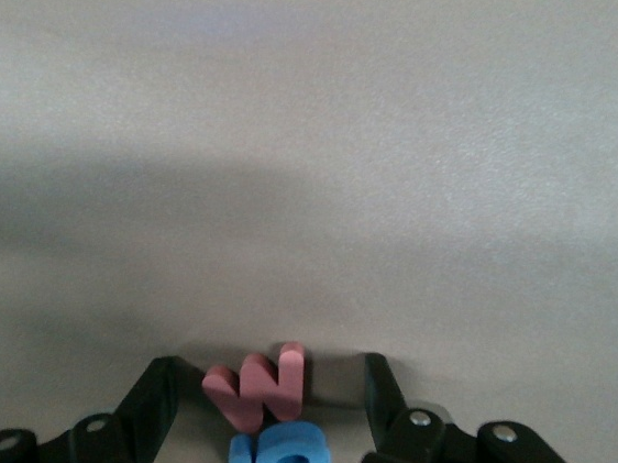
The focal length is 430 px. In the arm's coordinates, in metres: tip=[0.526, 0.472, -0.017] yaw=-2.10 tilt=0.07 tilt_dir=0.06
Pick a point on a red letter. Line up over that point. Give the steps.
Red letter: at (258, 390)
Going straight down, the gripper lands at: (269, 370)
Error right in the picture ≈ -0.003 m
Error up in the picture ≈ 0.001 m
Picture right, in the arm's axes = (cos(yaw), sin(yaw)) = (cos(-2.10), sin(-2.10)) = (-0.505, -0.863)
Picture up, in the arm's axes = (-sin(yaw), cos(yaw)) = (0.863, -0.505)
Move = error right × picture right + error up × picture up = -0.003 × (-0.505, -0.863) + 0.001 × (0.863, -0.505) = (0.002, 0.002) m
New position = tip + move = (0.526, 0.472) + (0.002, 0.002) = (0.528, 0.474) m
Length of the move = √(0.002² + 0.002²) = 0.003 m
Lined up to begin with (within 0.02 m)? 0.003 < 0.02, so yes
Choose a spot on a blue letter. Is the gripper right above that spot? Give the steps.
Blue letter: at (293, 456)
Going straight down, the gripper lands at: (269, 370)
Error right in the picture ≈ 0.009 m
Error up in the picture ≈ -0.024 m
Picture right, in the arm's axes = (cos(yaw), sin(yaw)) = (cos(-2.10), sin(-2.10)) = (-0.505, -0.863)
Picture up, in the arm's axes = (-sin(yaw), cos(yaw)) = (0.863, -0.505)
Move = error right × picture right + error up × picture up = 0.009 × (-0.505, -0.863) + (-0.024) × (0.863, -0.505) = (-0.025, 0.004) m
New position = tip + move = (0.526, 0.472) + (-0.025, 0.004) = (0.501, 0.476) m
Length of the move = √((-0.025)² + 0.004²) = 0.025 m
Lined up (within 0.02 m)? 0.025 ≥ 0.02, so no
